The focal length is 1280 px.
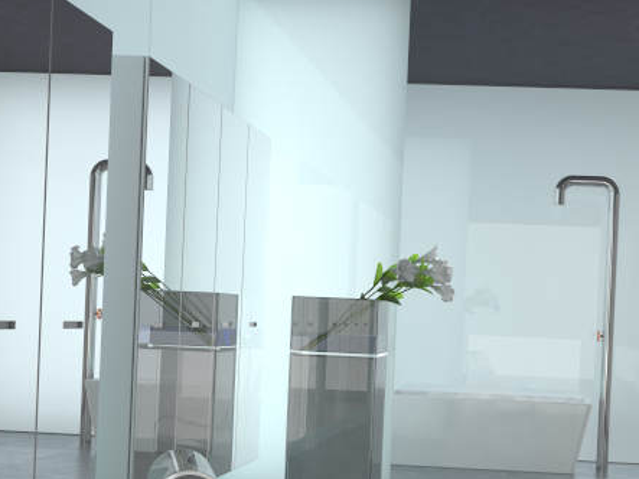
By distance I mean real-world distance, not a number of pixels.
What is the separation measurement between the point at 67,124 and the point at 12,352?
3.30 ft

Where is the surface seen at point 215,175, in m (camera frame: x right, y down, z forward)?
(-0.59, -0.37, 7.54)

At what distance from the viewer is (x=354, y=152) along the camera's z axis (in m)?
9.37

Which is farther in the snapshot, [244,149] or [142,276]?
[244,149]

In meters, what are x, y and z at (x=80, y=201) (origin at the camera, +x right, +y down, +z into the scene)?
(-0.98, -0.15, 5.43)

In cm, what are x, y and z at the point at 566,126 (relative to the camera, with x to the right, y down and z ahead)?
(250, -115, 1291)

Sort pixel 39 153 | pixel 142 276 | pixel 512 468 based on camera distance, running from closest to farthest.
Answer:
pixel 39 153, pixel 142 276, pixel 512 468

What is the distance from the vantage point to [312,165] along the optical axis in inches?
371

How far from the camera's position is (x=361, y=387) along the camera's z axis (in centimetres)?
845

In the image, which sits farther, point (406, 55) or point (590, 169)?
point (590, 169)

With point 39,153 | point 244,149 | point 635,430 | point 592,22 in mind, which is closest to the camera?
point 39,153

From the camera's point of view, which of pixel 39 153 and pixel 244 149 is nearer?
pixel 39 153

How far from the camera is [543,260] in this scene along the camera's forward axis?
42.2 feet

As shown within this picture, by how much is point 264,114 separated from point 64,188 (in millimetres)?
4344

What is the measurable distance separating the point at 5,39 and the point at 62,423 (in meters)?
1.56

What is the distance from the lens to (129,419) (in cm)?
619

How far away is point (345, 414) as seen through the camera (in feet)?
27.7

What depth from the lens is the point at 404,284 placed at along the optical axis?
8.48 metres

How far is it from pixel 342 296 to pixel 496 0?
2.52 m

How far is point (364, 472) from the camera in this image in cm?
841

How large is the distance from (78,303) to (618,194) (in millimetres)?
7672

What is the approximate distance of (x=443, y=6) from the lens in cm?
998

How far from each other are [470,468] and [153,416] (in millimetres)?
5792
